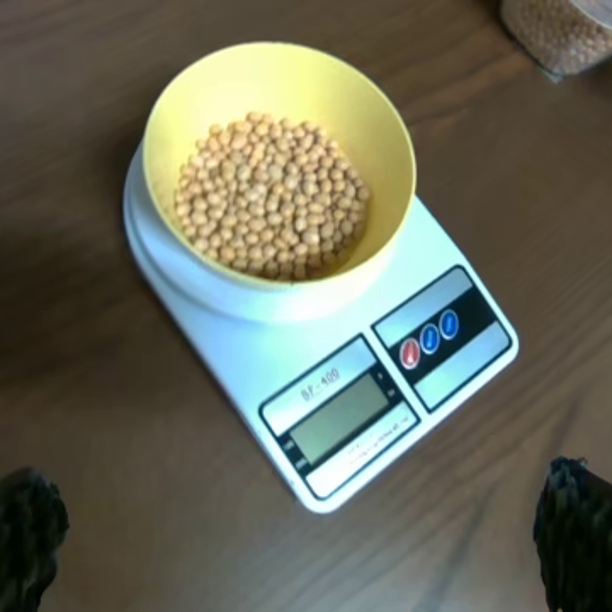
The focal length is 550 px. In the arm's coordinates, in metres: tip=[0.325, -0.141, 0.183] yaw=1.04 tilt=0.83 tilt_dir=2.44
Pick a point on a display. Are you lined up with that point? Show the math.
Display: at (334, 417)
Where the gripper would land if lowered vertically: (228, 508)
Error right in the picture ≈ 0.049 m
Error up in the picture ≈ 0.044 m
Picture right, in the arm's axes = (cos(yaw), sin(yaw)) = (cos(1.04), sin(1.04)) = (0.506, 0.862)
Picture up, in the arm's axes = (-sin(yaw), cos(yaw)) = (-0.862, 0.506)
Move = error right × picture right + error up × picture up = 0.049 × (0.506, 0.862) + 0.044 × (-0.862, 0.506) = (-0.013, 0.065) m
New position = tip + move = (0.325, -0.141) + (-0.013, 0.065) = (0.312, -0.076) m
Length of the move = √((-0.013)² + 0.065²) = 0.066 m
Lined up (within 0.02 m)? 0.066 ≥ 0.02, so no
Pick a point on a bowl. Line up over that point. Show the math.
Bowl: at (388, 157)
Where the gripper would land if lowered vertically: (228, 508)
Error right in the picture ≈ 0.062 m
Error up in the picture ≈ 0.159 m
Picture right, in the arm's axes = (cos(yaw), sin(yaw)) = (cos(1.04), sin(1.04)) = (0.506, 0.862)
Picture up, in the arm's axes = (-sin(yaw), cos(yaw)) = (-0.862, 0.506)
Move = error right × picture right + error up × picture up = 0.062 × (0.506, 0.862) + 0.159 × (-0.862, 0.506) = (-0.106, 0.134) m
New position = tip + move = (0.325, -0.141) + (-0.106, 0.134) = (0.219, -0.007) m
Length of the move = √((-0.106)² + 0.134²) = 0.171 m
Lined up before moving (within 0.02 m)? 0.171 ≥ 0.02, so no
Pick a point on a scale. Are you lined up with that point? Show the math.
Scale: at (456, 361)
Where the gripper would land if lowered vertically: (228, 508)
Error right in the picture ≈ 0.116 m
Error up in the picture ≈ 0.076 m
Picture right, in the arm's axes = (cos(yaw), sin(yaw)) = (cos(1.04), sin(1.04)) = (0.506, 0.862)
Picture up, in the arm's axes = (-sin(yaw), cos(yaw)) = (-0.862, 0.506)
Move = error right × picture right + error up × picture up = 0.116 × (0.506, 0.862) + 0.076 × (-0.862, 0.506) = (-0.007, 0.138) m
New position = tip + move = (0.325, -0.141) + (-0.007, 0.138) = (0.318, -0.003) m
Length of the move = √((-0.007)² + 0.138²) = 0.138 m
Lined up (within 0.02 m)? 0.138 ≥ 0.02, so no
